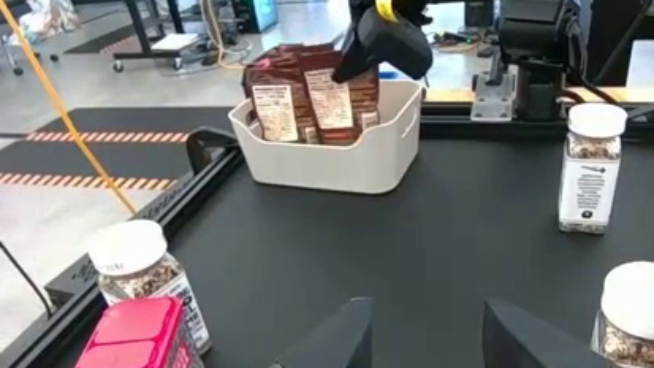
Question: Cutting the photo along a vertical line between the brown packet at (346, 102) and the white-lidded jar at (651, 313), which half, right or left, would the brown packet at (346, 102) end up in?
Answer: Left.

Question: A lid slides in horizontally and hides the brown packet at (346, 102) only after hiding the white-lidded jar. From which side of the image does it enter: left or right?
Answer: Right.

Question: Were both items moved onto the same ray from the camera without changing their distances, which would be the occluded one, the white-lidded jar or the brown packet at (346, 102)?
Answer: The brown packet.

